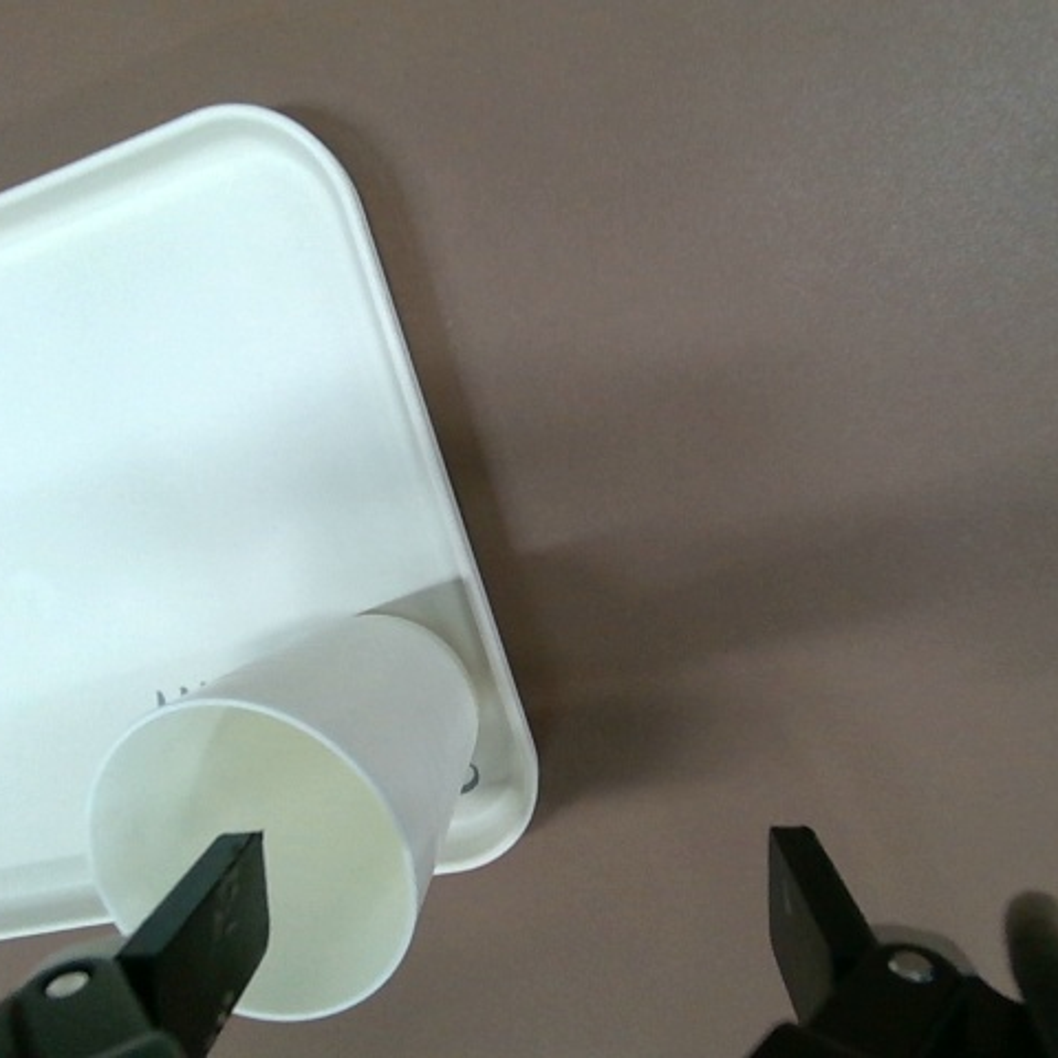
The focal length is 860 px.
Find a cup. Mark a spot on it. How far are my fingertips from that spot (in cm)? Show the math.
Where the fingertips would meet: pixel (517, 843), depth ≈ 16.4 cm
Cup: pixel (203, 765), depth ≈ 21.1 cm
Ahead = object depth − fingertip depth = 21.1 − 16.4 = 4.7 cm
Right of the fingertips ≈ -8.1 cm
Down from the fingertips ≈ -0.2 cm
Straight-line distance = √(ahead² + right² + down²) = √(4.7² + (-8.1)² + (-0.2)²) = 9.4 cm
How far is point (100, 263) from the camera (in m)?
0.235
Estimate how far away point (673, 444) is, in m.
0.224
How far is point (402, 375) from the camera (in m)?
0.225
